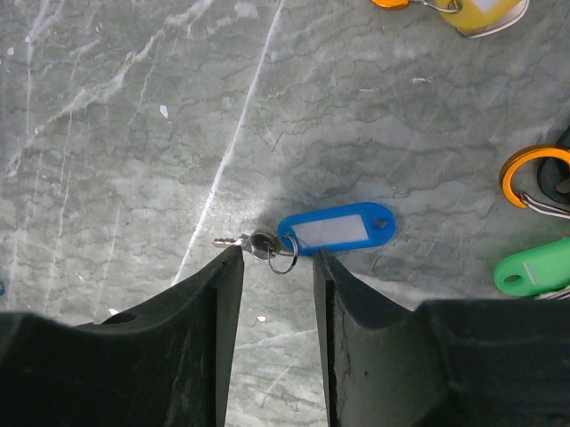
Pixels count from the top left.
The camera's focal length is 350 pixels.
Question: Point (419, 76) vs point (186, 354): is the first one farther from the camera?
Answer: Yes

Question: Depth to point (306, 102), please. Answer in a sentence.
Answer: Point (306, 102) is at a depth of 131 mm.

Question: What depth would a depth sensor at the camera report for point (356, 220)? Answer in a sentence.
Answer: Judging by eye, point (356, 220) is 138 mm from the camera.

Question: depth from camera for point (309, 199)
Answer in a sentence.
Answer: The distance from the camera to point (309, 199) is 145 mm.

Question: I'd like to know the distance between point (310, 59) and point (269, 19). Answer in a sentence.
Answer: The distance from point (310, 59) to point (269, 19) is 20 mm.

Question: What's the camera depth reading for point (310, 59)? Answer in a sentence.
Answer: From the viewpoint of this photo, point (310, 59) is 125 mm away.

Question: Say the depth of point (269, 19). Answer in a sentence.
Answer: The z-distance from the camera to point (269, 19) is 124 mm.

